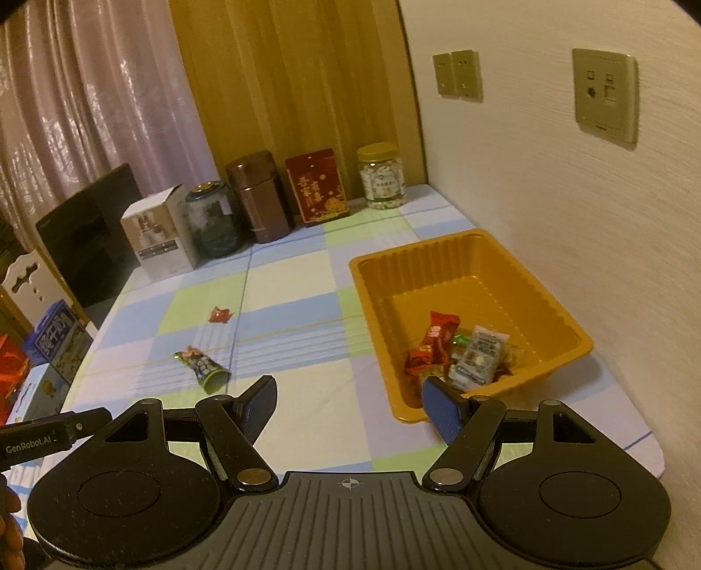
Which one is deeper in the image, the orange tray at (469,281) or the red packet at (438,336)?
The orange tray.
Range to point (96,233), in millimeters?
Approximately 767 mm.
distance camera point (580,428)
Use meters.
The depth is 0.067 m.
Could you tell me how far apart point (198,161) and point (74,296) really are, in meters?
approx 0.892 m
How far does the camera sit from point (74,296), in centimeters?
That's 87.8 cm.
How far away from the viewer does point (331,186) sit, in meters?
Point (331,186) sits about 0.680 m away.
